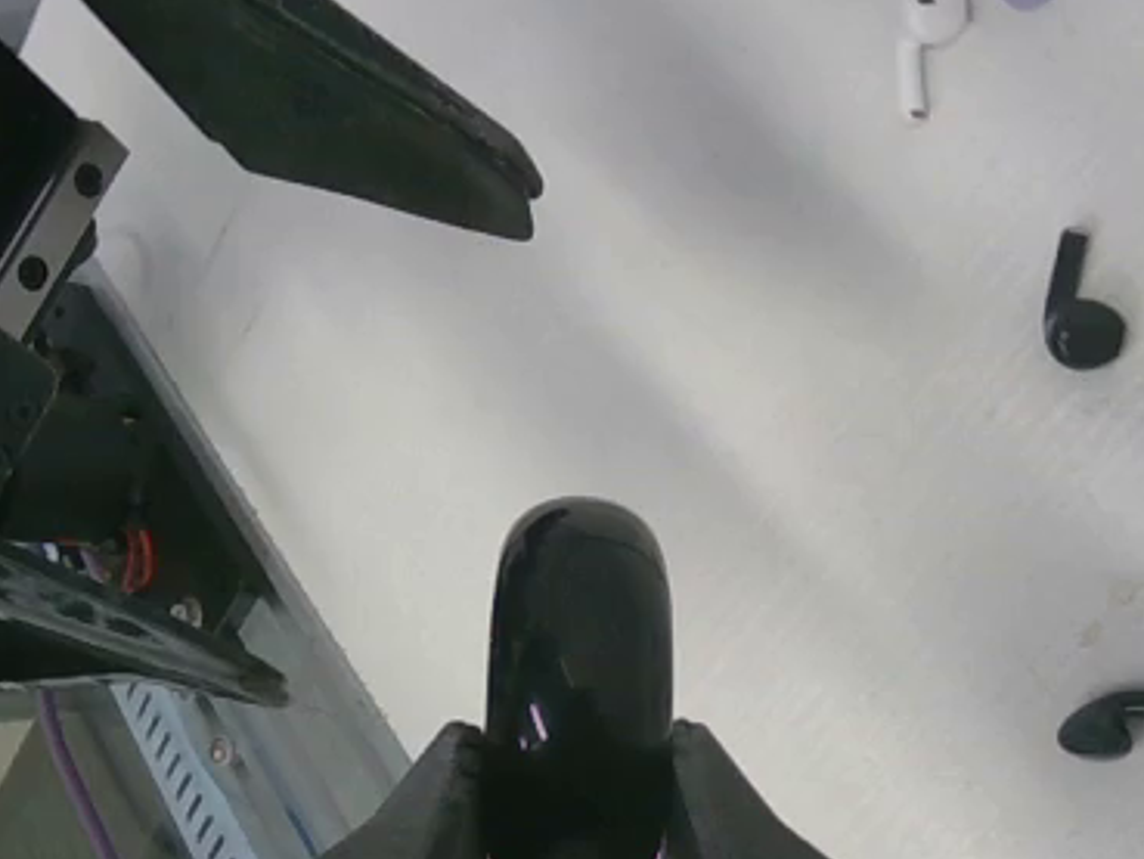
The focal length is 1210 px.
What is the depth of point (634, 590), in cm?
13.0
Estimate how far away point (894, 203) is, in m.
0.30
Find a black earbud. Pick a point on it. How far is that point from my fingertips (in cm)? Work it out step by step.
Where the fingertips would meet: at (579, 744), depth ~ 14.9 cm
Black earbud: at (1077, 327), depth ~ 26.6 cm
Forward = object depth - fingertip depth = 26.6 - 14.9 = 11.7 cm
Right of the fingertips ~ 10.9 cm
Down from the fingertips ~ -7.8 cm
Straight-line distance = sqrt(forward**2 + right**2 + down**2) = sqrt(11.7**2 + 10.9**2 + (-7.8)**2) = 17.8 cm
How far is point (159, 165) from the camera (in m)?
0.51
